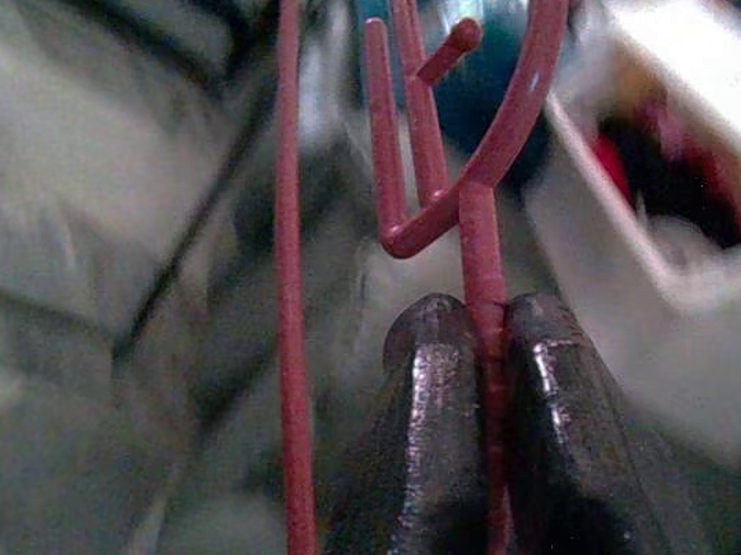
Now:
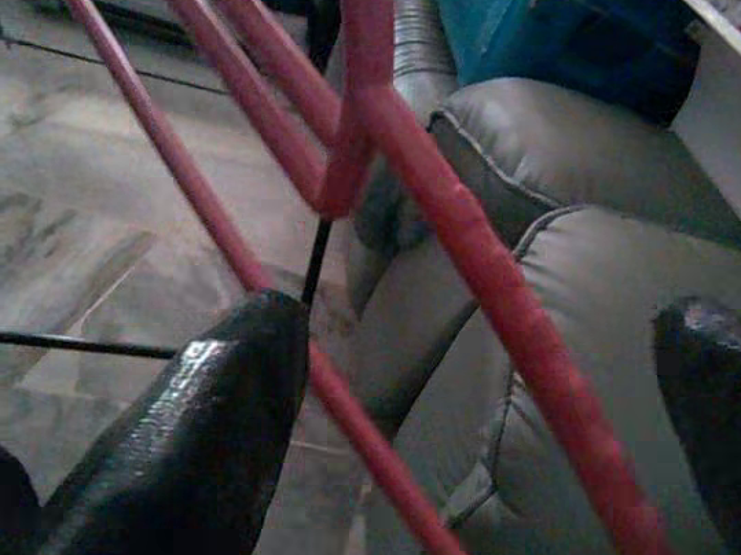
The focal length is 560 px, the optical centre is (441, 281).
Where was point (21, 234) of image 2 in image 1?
out of view
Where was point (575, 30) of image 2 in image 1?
[464, 98]
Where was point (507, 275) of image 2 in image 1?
moved
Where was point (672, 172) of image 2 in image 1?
[514, 225]
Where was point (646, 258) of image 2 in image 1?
hidden
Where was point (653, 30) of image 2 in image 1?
hidden
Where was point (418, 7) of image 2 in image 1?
[341, 47]
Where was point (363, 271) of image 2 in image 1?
[232, 262]
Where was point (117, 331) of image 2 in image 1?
out of view
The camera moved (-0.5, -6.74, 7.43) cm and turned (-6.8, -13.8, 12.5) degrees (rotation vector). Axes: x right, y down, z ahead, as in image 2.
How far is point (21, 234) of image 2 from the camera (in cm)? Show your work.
Match in image 1: out of view, so can't triangulate
Depth by eye ≈ 84.3 cm
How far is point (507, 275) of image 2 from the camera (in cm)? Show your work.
Match in image 1: it moved, so can't triangulate
Depth by eye ≈ 9.2 cm
